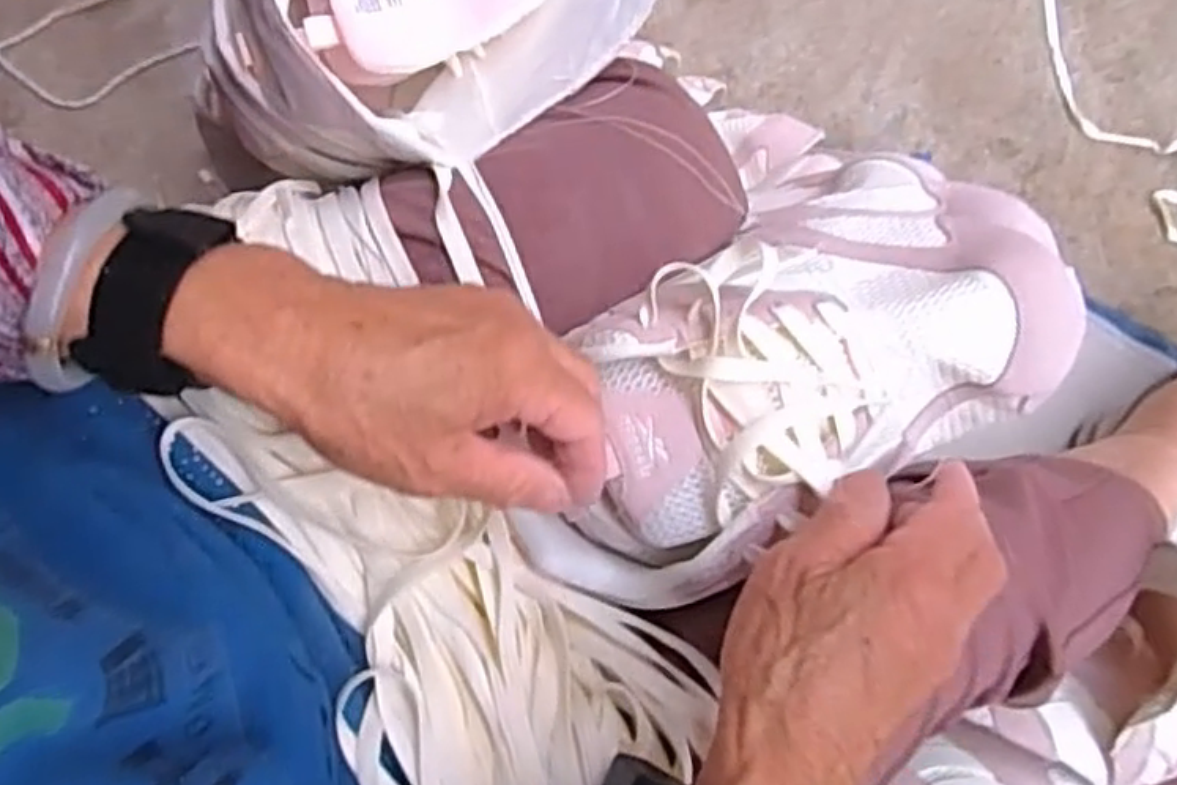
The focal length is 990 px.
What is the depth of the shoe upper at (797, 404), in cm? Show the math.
Opposite edges: (516, 534), (1046, 223)
Real size ≈ 24.9 cm
Size in pixels = sqrt((1046 - 516)^2 + (534 - 223)^2) = 615 px
Distance from the camera = focal length * real size / size in pixels = 990 * 24.9 / 615 = 40.1 cm
